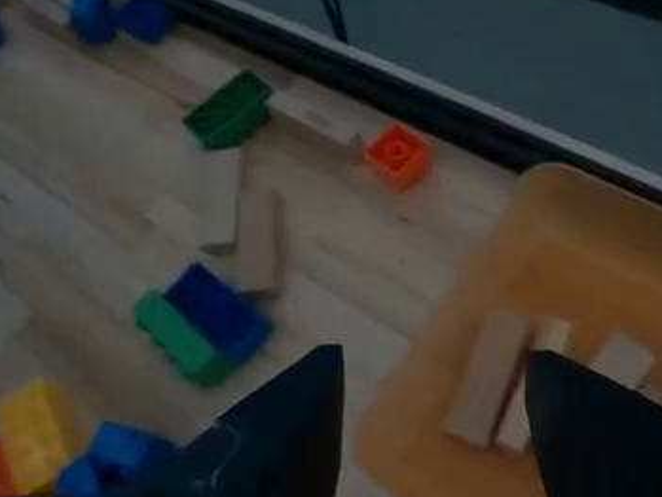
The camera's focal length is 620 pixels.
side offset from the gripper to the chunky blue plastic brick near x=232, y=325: left by 10.0 centimetres
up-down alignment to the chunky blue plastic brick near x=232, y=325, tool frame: down by 10.5 centimetres
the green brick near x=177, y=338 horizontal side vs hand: left
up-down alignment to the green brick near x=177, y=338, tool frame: down by 11.0 centimetres
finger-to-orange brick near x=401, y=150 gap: 30.6 centimetres
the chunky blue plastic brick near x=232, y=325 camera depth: 36.3 centimetres
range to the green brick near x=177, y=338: 35.7 centimetres
